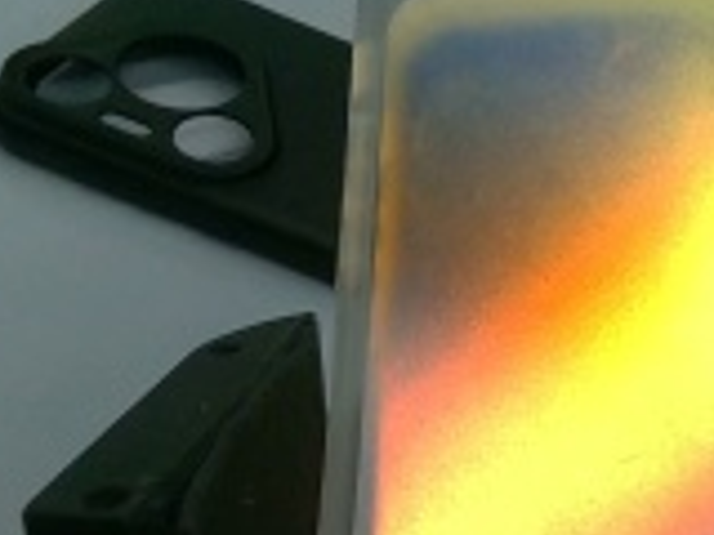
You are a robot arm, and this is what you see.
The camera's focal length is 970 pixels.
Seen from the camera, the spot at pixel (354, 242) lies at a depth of 3.9 in.
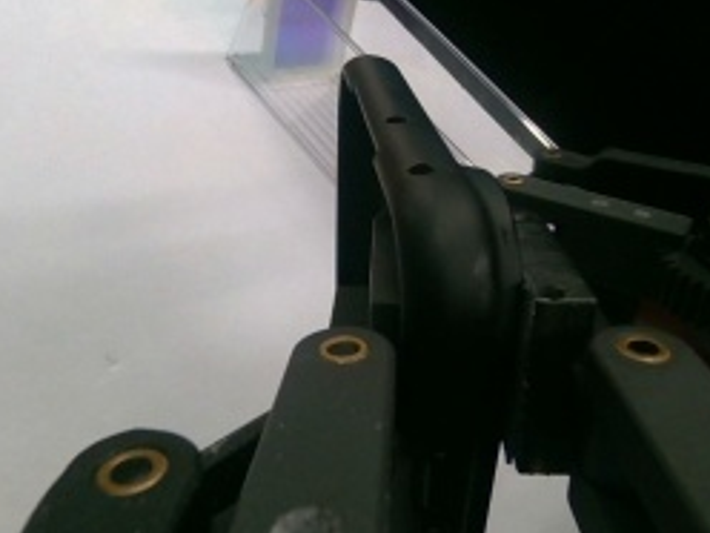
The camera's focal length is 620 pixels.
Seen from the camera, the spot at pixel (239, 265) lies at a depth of 11.5 in.
